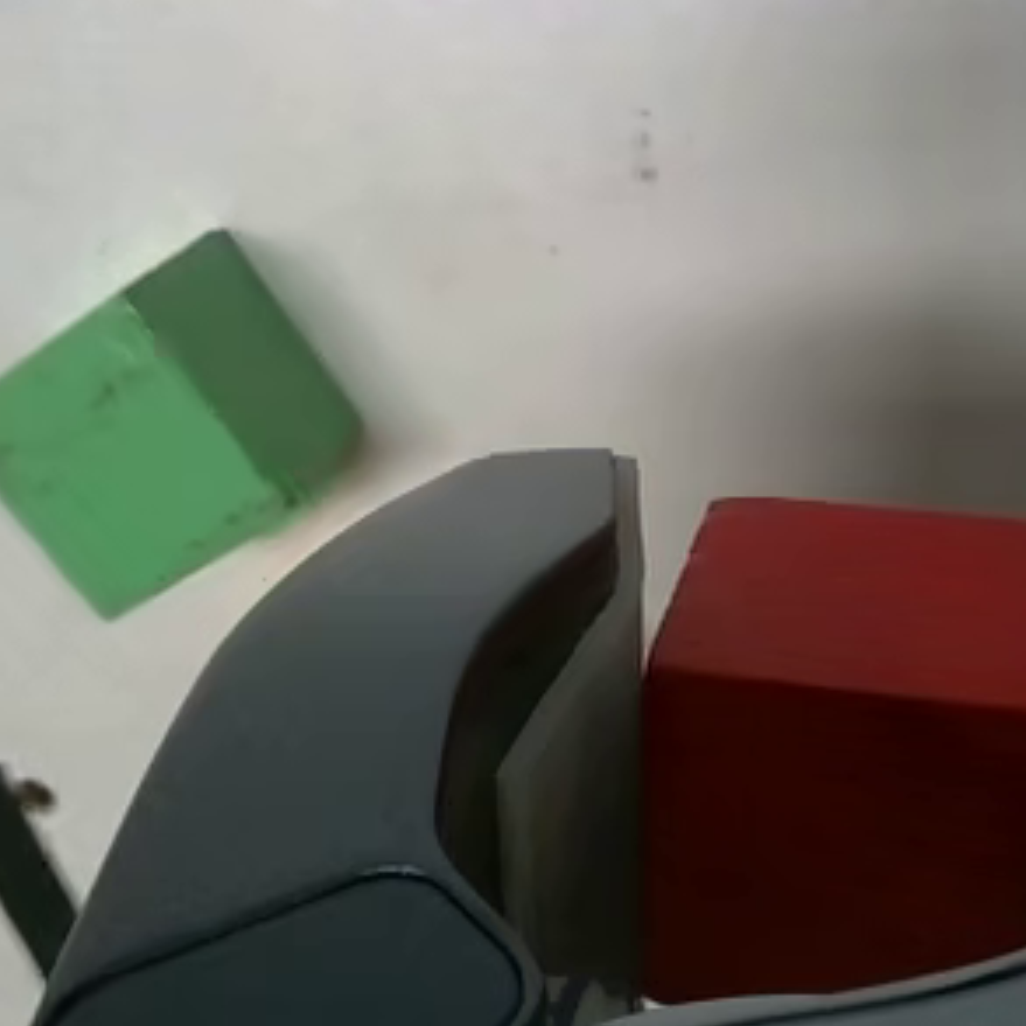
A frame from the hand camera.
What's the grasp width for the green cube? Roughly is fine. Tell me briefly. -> Just about 55 mm.
